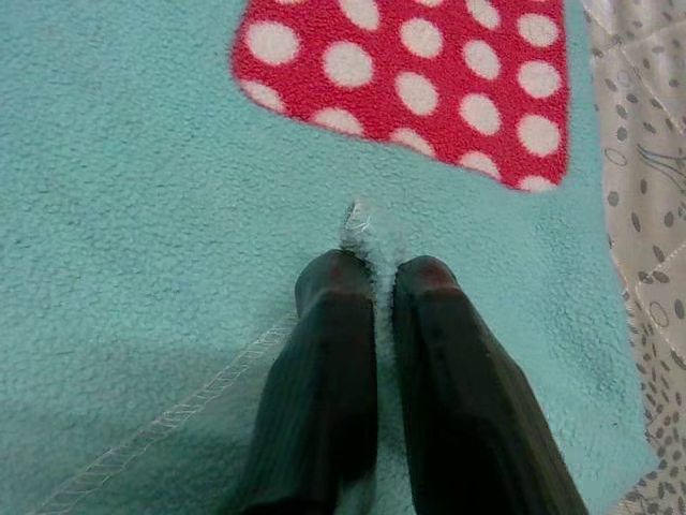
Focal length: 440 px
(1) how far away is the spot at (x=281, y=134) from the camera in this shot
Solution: Its depth is about 13.4 centimeters.
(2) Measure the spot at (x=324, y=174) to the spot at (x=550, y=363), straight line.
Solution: Roughly 9.2 centimeters in a straight line.
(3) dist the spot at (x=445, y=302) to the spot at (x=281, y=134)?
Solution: Estimated: 8.3 centimeters.
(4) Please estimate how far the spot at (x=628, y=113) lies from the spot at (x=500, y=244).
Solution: Somewhere around 12.1 centimeters.
